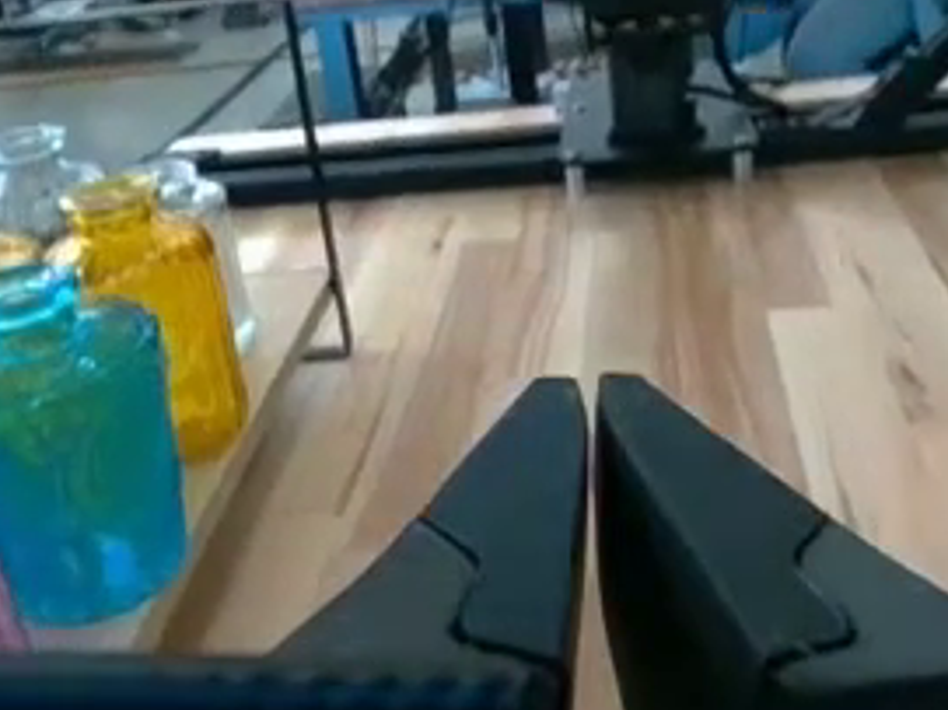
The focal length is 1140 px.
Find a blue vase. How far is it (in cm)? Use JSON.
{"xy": [40, 396], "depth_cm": 30.1}
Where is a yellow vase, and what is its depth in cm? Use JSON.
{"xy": [141, 253], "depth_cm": 38.9}
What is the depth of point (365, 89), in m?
1.905
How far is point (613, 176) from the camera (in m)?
0.748
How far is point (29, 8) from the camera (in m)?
4.929
